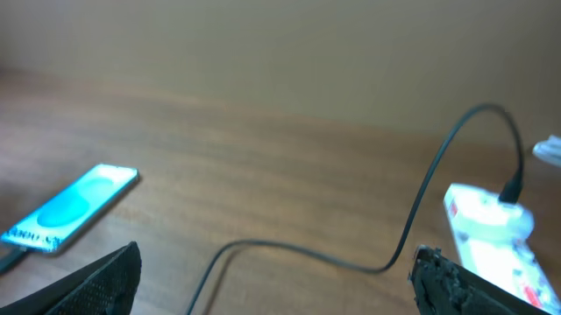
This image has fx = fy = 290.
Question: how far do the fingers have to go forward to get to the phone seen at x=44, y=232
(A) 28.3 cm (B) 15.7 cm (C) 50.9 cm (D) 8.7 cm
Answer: (B) 15.7 cm

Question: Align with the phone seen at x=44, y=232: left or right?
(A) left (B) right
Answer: (A) left

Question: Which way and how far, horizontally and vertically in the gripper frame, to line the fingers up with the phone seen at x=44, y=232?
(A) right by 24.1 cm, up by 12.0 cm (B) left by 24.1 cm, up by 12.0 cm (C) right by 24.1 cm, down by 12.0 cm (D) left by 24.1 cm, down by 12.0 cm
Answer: (D) left by 24.1 cm, down by 12.0 cm

